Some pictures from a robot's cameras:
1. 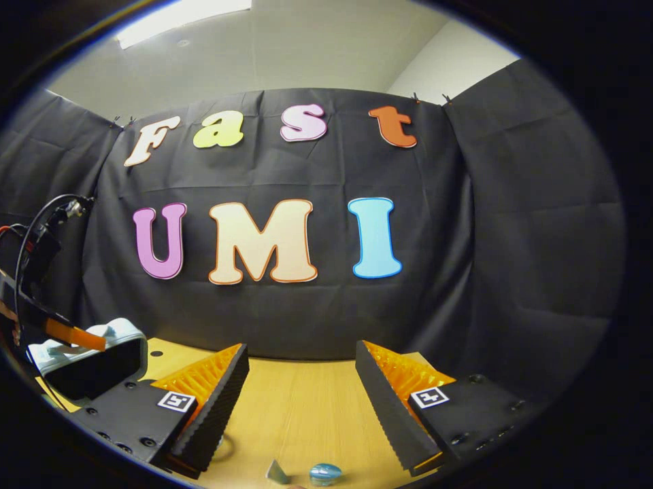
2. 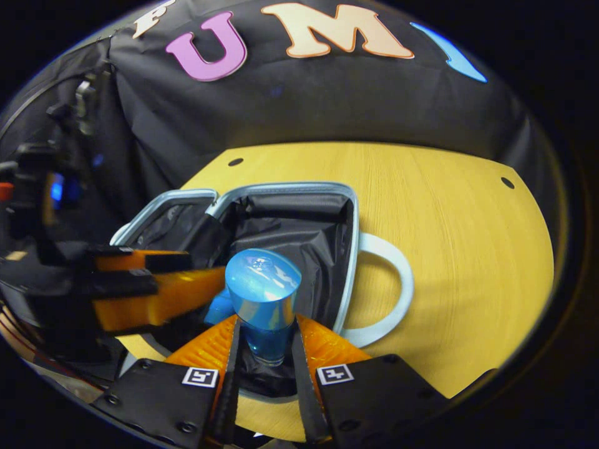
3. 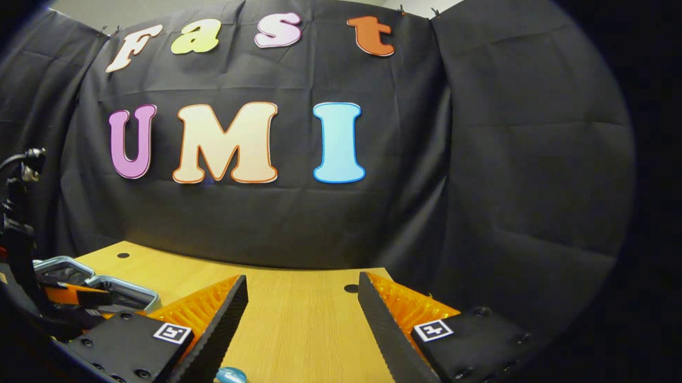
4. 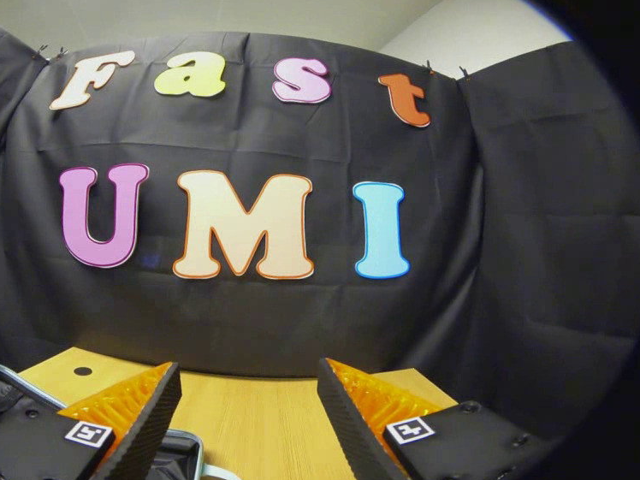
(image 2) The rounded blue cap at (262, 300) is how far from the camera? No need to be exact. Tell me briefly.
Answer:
Depth: 79 mm.
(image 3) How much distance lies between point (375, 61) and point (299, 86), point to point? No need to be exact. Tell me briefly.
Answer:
Straight line: 352 mm.
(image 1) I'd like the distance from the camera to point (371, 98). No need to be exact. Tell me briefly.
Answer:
Point (371, 98) sits about 854 mm away.
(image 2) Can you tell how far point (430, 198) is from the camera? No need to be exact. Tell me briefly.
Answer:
Depth: 360 mm.
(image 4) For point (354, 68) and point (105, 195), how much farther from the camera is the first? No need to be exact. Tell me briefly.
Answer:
Around 317 mm deeper.
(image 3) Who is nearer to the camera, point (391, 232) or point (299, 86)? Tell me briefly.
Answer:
Point (299, 86), it seems.
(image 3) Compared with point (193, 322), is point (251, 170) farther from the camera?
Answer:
yes
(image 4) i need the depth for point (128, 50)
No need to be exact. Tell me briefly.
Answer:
594 mm or so.
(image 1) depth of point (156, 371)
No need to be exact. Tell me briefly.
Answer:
About 410 mm.
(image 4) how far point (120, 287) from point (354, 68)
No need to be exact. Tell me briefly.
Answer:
They're about 1152 mm apart.
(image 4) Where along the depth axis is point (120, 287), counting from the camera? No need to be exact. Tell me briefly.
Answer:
Depth: 554 mm.
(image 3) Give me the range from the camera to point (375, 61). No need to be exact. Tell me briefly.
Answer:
Point (375, 61) sits about 777 mm away.
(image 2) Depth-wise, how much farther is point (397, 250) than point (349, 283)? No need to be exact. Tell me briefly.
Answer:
Something like 43 mm.
